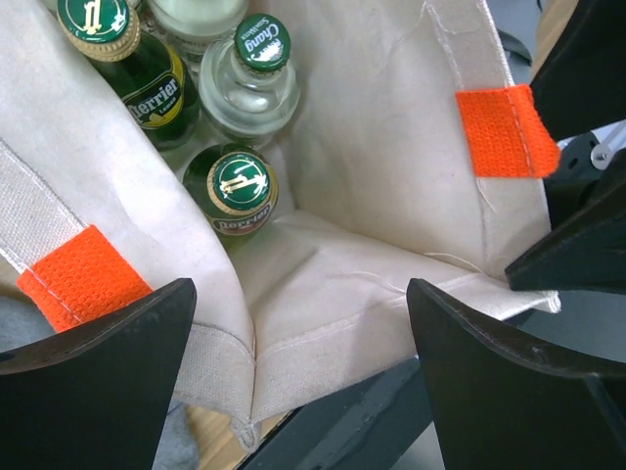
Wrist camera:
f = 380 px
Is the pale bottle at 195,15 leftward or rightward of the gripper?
To line up with the pale bottle at 195,15, the gripper must shift left.
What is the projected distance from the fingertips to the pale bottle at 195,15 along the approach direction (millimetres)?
The forward offset of the pale bottle at 195,15 from the gripper's fingertips along the approach axis is 164 mm.
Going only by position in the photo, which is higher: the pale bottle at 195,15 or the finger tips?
In the photo, the pale bottle at 195,15 appears higher than the finger tips.
